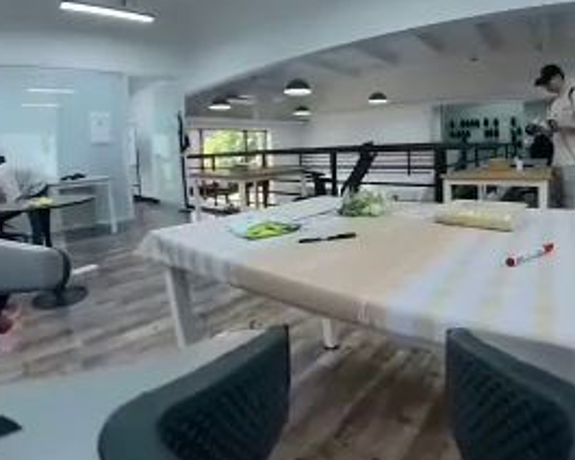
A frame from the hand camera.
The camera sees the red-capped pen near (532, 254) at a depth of 52.1cm.
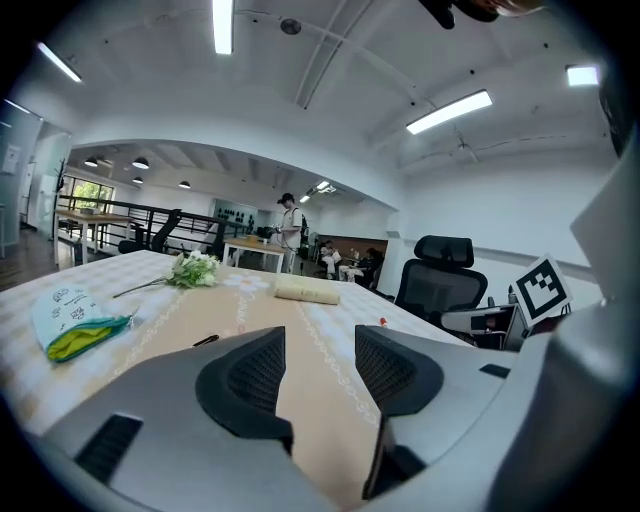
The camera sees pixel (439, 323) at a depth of 68.0cm.
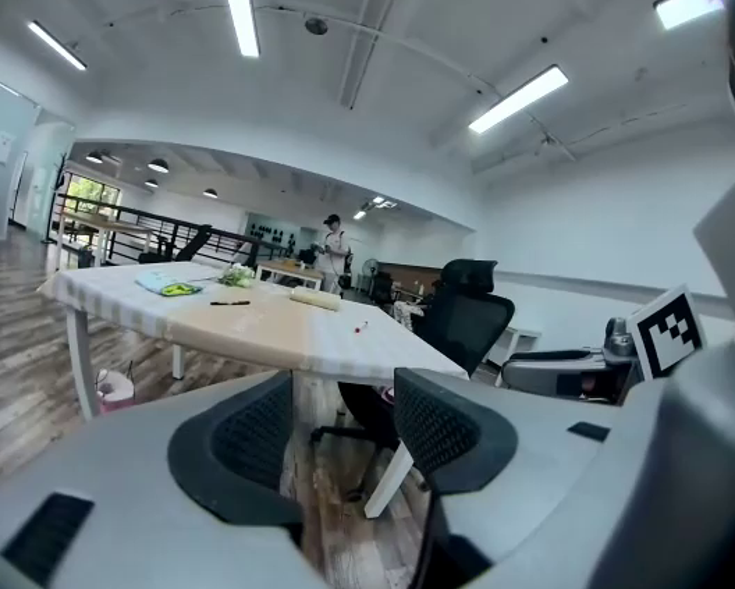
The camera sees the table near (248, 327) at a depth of 48.7cm.
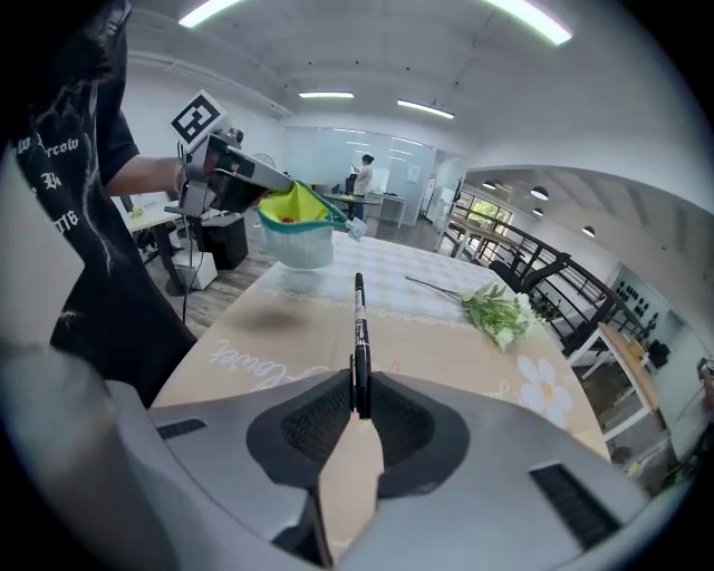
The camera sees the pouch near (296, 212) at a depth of 22.5cm.
